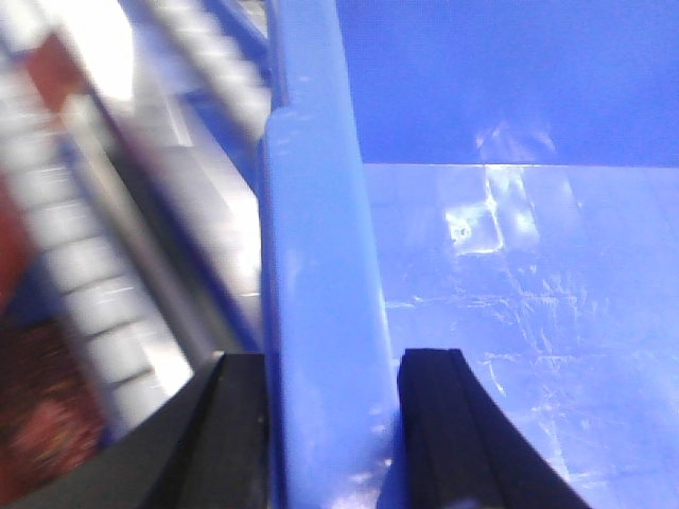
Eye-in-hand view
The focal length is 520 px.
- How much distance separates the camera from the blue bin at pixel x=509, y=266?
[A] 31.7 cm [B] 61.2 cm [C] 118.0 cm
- A
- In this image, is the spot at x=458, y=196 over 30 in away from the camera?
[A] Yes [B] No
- B
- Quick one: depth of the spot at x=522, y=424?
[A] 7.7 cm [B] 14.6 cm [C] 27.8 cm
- C
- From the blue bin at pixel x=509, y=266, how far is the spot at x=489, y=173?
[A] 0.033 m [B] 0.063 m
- B
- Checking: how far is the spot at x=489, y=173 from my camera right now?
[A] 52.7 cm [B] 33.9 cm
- B
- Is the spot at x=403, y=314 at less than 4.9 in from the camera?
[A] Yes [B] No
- B
